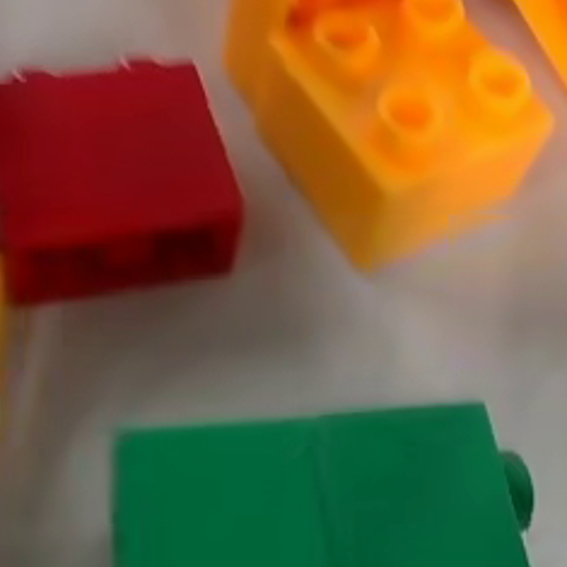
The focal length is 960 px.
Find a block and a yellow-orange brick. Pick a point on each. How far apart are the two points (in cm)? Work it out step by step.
Block: at (109, 167), depth ~ 12.8 cm
Yellow-orange brick: at (404, 124), depth ~ 13.3 cm
Offset in the image plane ~ 4.1 cm
Depth offset = 13.3 - 12.8 = 0.5 cm
Straight-line distance = sqrt(offset in the image plane**2 + depth offset**2) = sqrt(4.1**2 + 0.5**2) = 4.1 cm
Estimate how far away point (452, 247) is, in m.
0.15
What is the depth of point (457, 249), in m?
0.15
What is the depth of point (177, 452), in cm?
9.8
